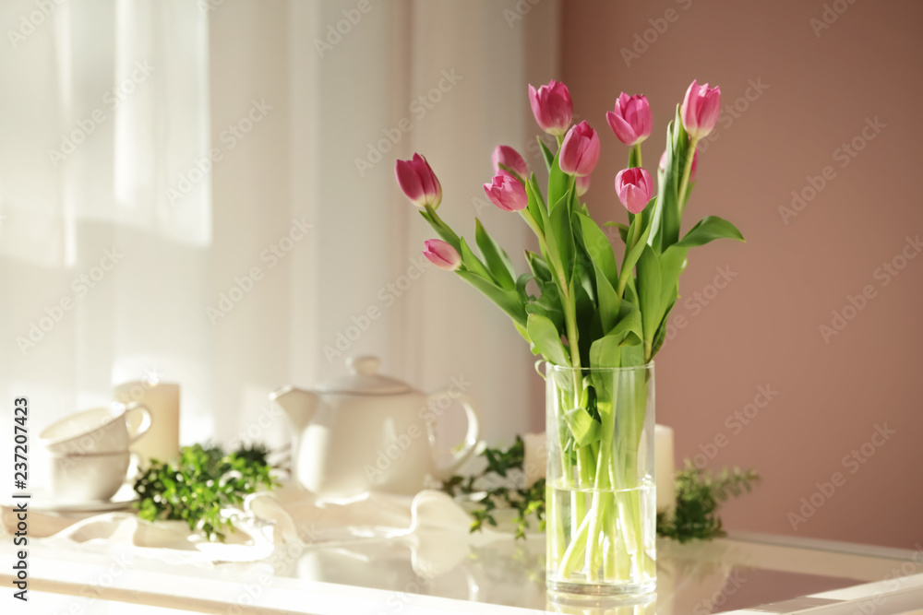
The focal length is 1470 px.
(1) Set the gripper width for the glass vase: how wide is it?
A: 0.03 m
B: 0.09 m
C: 0.05 m
Solution: B
(2) which is bigger between the white teacup at x=95, y=431 and the tulip bouquet
A: the white teacup
B: the tulip bouquet
Solution: B
(3) how long the glass vase is?
A: 1.76 m
B: 0.42 m
C: 0.85 m
D: 0.20 m
Solution: D
(4) will need to grip the tulip bouquet, how wide is it
A: 0.27 m
B: 0.57 m
Solution: A
